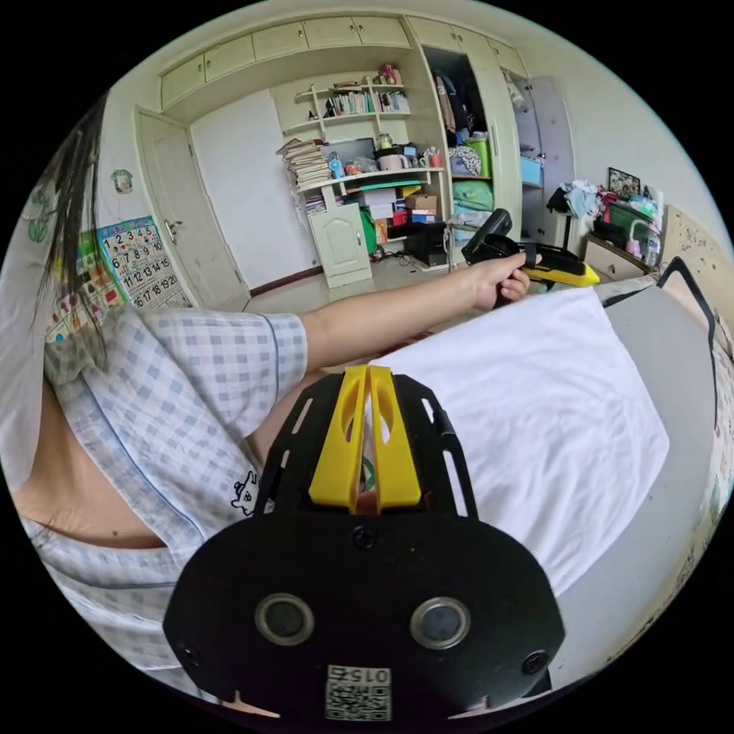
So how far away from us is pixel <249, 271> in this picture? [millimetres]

About 2154 millimetres.

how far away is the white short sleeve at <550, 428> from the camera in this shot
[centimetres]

About 17.8 centimetres.

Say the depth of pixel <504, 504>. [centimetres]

About 14.6 centimetres.

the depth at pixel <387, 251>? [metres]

About 2.246 metres.

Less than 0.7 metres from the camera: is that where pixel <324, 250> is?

No.

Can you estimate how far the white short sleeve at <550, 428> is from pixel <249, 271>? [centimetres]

About 282.8 centimetres.

